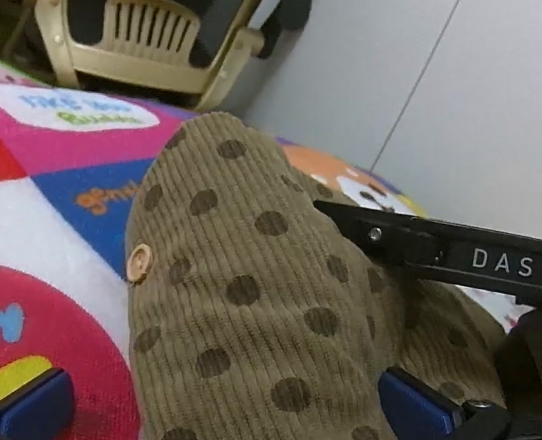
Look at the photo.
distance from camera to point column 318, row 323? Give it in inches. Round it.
Roughly 5 inches.
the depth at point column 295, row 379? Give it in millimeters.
Roughly 116 millimeters.
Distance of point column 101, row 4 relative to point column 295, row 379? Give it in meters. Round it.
Roughly 0.86 meters.
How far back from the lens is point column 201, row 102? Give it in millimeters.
Roughly 929 millimeters.
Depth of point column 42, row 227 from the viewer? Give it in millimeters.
Roughly 202 millimeters.
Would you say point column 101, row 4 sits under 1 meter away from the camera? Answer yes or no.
Yes.
